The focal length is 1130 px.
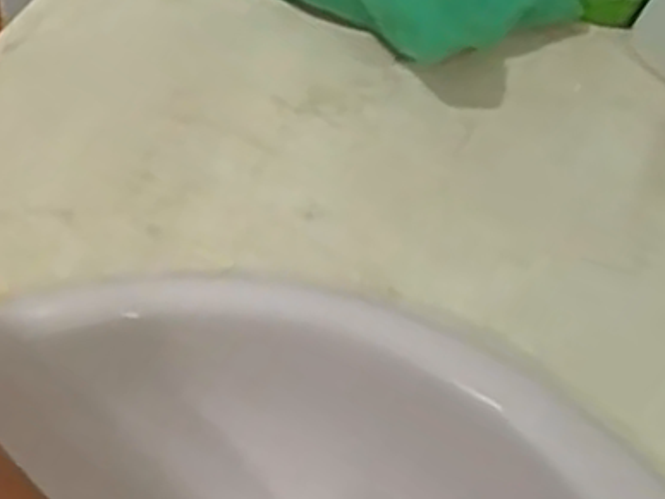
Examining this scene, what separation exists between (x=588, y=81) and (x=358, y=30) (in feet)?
0.41

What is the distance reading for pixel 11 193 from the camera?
518 mm

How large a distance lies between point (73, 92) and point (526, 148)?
231 mm

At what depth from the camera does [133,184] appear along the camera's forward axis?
1.742 ft

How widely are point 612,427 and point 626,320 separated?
0.192ft

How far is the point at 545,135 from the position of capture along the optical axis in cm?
59.5

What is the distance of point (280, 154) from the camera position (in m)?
0.56

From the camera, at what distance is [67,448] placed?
501 mm

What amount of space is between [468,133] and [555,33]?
8.8cm

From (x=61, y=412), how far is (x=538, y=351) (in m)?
0.22

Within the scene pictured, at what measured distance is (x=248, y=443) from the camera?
51.9 cm

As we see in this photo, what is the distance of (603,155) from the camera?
59.4cm

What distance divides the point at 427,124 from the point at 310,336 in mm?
152

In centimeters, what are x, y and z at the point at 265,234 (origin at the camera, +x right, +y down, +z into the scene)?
(-3.3, -0.7, 53.1)

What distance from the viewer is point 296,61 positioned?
59.5 cm

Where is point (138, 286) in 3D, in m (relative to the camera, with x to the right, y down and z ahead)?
(-0.086, 0.016, 0.490)

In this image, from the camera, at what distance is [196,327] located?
494 mm

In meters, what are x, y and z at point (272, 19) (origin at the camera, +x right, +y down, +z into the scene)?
(-0.034, -0.124, 0.610)
